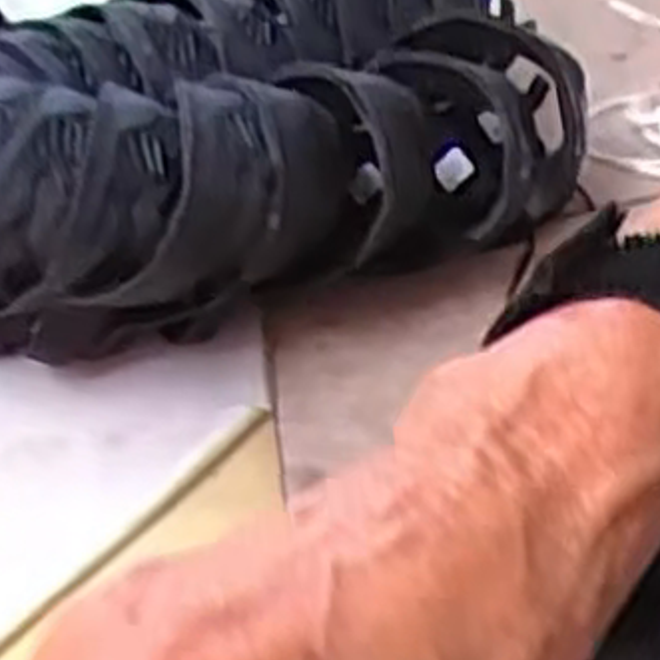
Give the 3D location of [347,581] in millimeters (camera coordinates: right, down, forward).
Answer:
(2, 36, 211)

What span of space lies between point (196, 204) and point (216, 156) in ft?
0.139

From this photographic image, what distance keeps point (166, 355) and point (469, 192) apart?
29.0 centimetres

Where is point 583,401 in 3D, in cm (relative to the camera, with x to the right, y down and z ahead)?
(4.0, 1.1, 23.1)

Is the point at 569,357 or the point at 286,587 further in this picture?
the point at 569,357

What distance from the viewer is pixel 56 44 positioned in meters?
1.212

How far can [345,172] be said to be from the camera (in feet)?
3.599

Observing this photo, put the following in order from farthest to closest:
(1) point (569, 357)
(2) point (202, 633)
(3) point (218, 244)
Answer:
(3) point (218, 244) → (1) point (569, 357) → (2) point (202, 633)

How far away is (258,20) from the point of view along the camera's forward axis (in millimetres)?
1259

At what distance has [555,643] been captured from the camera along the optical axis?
0.698ft

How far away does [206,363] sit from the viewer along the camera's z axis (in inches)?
43.00

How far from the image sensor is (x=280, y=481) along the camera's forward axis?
40.03 inches

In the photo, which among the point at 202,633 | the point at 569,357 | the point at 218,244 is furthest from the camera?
the point at 218,244

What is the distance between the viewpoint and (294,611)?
0.207 meters

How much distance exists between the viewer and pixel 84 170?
101.4 centimetres

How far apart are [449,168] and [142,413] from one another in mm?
323

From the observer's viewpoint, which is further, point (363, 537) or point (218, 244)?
point (218, 244)

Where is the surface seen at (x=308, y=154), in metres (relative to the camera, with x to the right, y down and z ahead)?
(-0.014, -0.123, 1.076)

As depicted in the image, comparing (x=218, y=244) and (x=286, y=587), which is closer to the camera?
(x=286, y=587)

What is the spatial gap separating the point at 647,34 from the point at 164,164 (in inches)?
23.60

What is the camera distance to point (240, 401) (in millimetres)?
1063

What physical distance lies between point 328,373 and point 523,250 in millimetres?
209

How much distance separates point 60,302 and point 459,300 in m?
0.300
